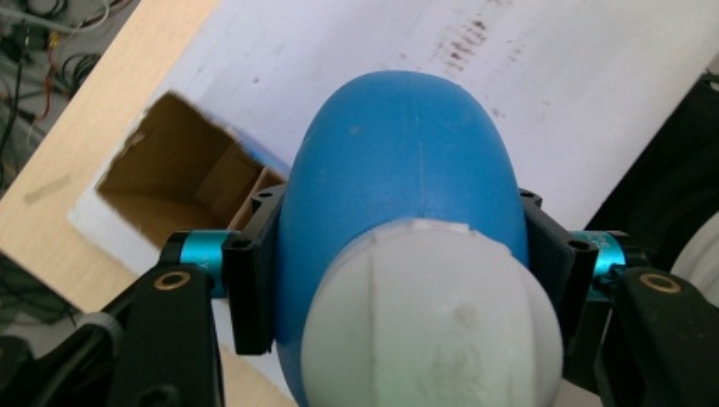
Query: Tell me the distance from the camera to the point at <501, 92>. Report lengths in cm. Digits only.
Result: 42.3
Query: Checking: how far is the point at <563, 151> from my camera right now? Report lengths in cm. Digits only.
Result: 42.3
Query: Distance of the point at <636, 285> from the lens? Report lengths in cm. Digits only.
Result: 6.8
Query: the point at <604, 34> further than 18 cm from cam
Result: yes
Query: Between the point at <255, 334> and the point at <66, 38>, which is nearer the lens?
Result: point at <255, 334>
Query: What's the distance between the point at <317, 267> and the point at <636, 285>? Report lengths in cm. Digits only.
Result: 6.1
